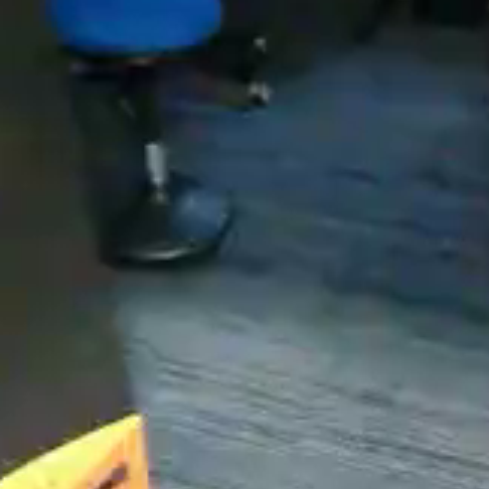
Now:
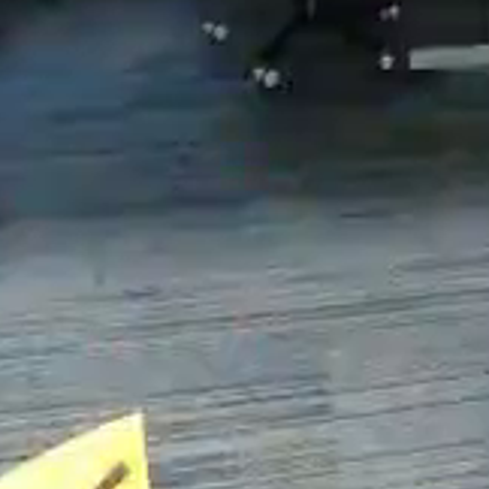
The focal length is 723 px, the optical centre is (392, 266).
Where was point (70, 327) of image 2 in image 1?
[299, 414]
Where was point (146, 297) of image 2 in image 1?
[378, 405]
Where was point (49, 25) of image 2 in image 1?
[353, 74]
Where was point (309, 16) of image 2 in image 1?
out of view
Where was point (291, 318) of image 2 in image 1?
out of view
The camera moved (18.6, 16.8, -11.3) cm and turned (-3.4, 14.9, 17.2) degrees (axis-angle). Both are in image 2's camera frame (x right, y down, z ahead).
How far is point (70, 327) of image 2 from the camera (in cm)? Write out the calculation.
Match in image 1: (299, 414)
Lens distortion: small
Without the rotation = (299, 414) rotated by (3.4, -14.9, -17.2) degrees = (148, 429)
Disparity in y = 429 − 327 = 102 px
Pixels from centre = 429 − 266 = 163 px
Depth = (focal length × move down − pixels from centre × move ahead) / disparity = (723 × 16.8 − 163 × (-11.3)) / 102 = (12146.4 − (-1841.9)) / 102 = 13988.3 / 102 = 137.1 cm
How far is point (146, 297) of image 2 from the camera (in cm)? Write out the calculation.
Match in image 1: (378, 405)
Lens distortion: small
Without the rotation = (378, 405) rotated by (3.4, -14.9, -17.2) degrees = (226, 392)
Disparity in y = 392 − 297 = 95 px
Pixels from centre = 392 − 266 = 126 px
Depth = (focal length × move down − pixels from centre × move ahead) / disparity = (723 × 16.8 − 126 × (-11.3)) / 95 = (12146.4 − (-1423.8)) / 95 = 13570.2 / 95 = 142.8 cm
